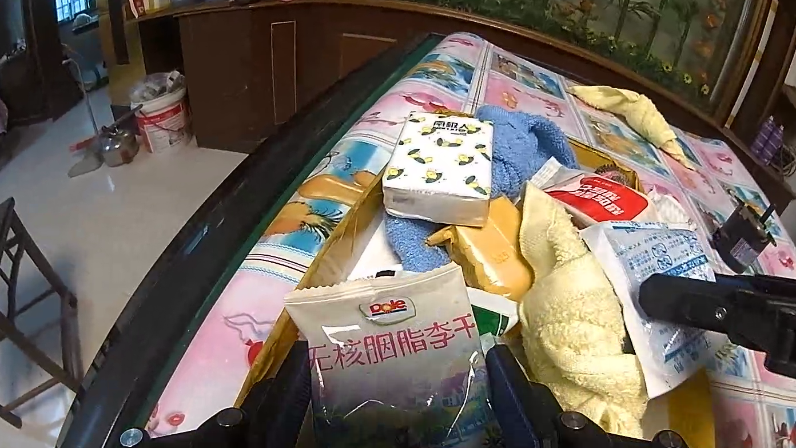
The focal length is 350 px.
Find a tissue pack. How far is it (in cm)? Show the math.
Location: (440, 167)
Opposite edges: (387, 164), (491, 172)
Size in pixels = √((491 − 387)² + (172 − 164)²) = 104 px
Physical size ≈ 5.4 cm
Distance from the camera = focal length × physical size ÷ size in pixels = 350 × 5.4 ÷ 104 = 18.2 cm
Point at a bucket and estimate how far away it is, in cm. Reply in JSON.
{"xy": [164, 119], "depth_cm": 133.0}
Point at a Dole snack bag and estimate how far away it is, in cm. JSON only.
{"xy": [404, 384], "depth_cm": 10.7}
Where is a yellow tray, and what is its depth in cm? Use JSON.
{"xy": [324, 258], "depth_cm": 14.6}
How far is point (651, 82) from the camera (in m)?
1.012
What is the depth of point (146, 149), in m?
1.481
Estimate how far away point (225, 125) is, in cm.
141.4
